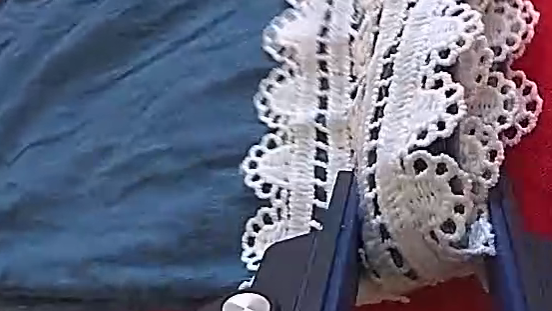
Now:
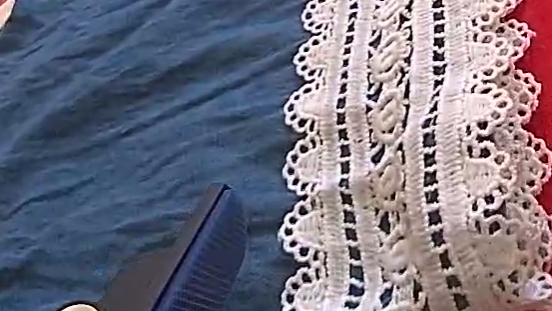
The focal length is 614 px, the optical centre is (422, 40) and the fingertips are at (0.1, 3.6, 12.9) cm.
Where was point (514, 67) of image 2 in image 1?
out of view
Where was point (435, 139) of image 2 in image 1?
[393, 69]
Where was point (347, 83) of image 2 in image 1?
[332, 10]
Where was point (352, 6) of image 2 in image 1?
out of view
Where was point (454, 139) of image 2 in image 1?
[411, 68]
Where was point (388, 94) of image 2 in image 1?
[368, 21]
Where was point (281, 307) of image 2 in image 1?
[241, 250]
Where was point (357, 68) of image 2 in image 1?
out of view
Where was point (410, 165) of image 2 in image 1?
[366, 99]
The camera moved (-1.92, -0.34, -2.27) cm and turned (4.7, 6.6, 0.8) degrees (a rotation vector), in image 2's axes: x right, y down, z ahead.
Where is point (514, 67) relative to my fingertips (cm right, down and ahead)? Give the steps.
In image 1: out of view, so can't triangulate
Depth ≈ 15.9 cm
Right of the camera = (x - centre x) · depth / focal length = (514 - 422) · 15.9 / 614 = 2.4 cm
Down from the camera = (y - centre y) · depth / focal length = (67 - 40) · 15.9 / 614 = 0.7 cm
From the fingertips = (right, down, depth) - fingertips = (2.4, 0.7, 15.9) - (0.1, 3.6, 12.9) = (2.3, -2.9, 3.0) cm
Between the fingers? no
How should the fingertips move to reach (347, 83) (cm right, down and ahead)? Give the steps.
In image 1: (332, 10)
Lens distortion: small
Without the rotation = (332, 10) rotated by (-4.7, -6.6, -0.8) degrees = (258, 62)
Shift in x = 258 - 347 = -89 px
Pixels from centre = 258 - 422 = -164 px
Depth = (focal length · move right - pixels from centre · move ahead) / shift = (614 · (-1.92) - (-164) · (-2.27)) / (-89) = (-1178.88 - 372.28) / (-89) = -1551.16 / (-89) = 17.4 cm
Right of the camera = (x - centre x) · depth / focal length = (347 - 422) · 17.4 / 614 = -2.1 cm
Down from the camera = (y - centre y) · depth / focal length = (83 - 40) · 17.4 / 614 = 1.2 cm
From the fingertips = (right, down, depth) - fingertips = (-2.1, 1.2, 17.4) - (0.1, 3.6, 12.9) = (-2.2, -2.4, 4.5) cm
Between the fingers? no
